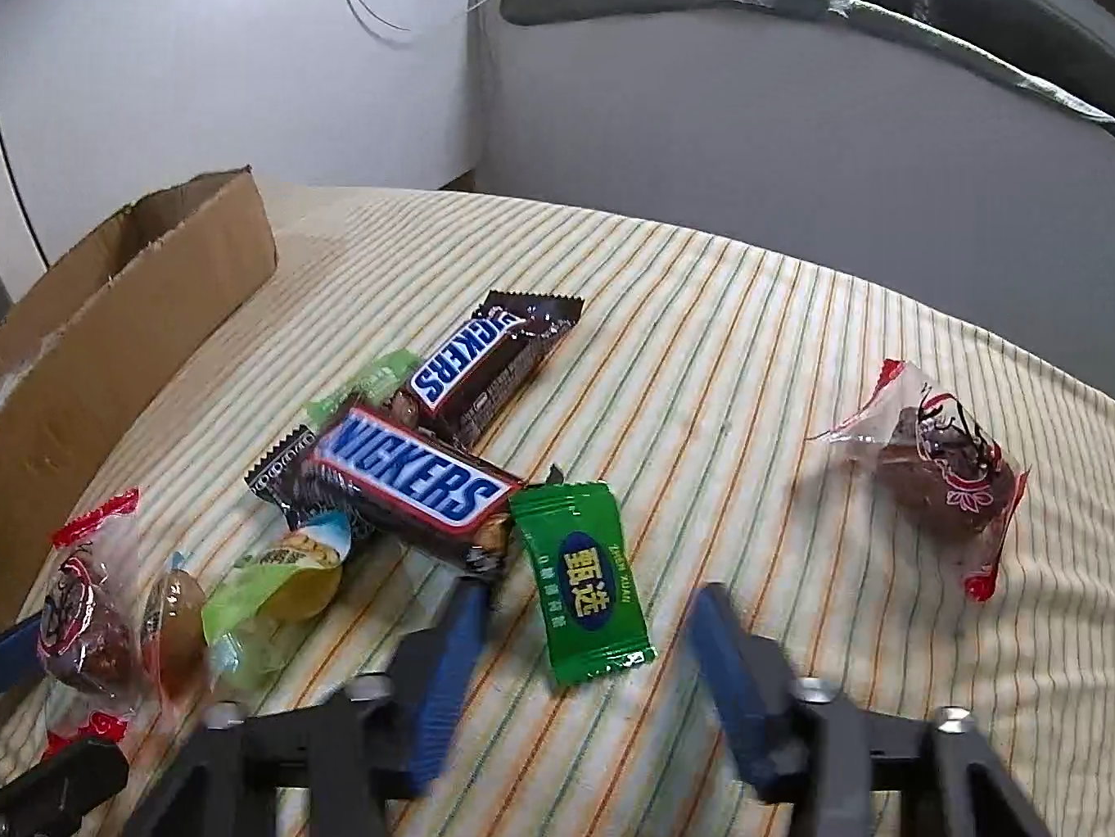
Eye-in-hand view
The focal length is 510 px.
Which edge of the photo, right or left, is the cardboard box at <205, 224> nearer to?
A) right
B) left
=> B
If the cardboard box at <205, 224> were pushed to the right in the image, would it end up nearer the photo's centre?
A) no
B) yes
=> B
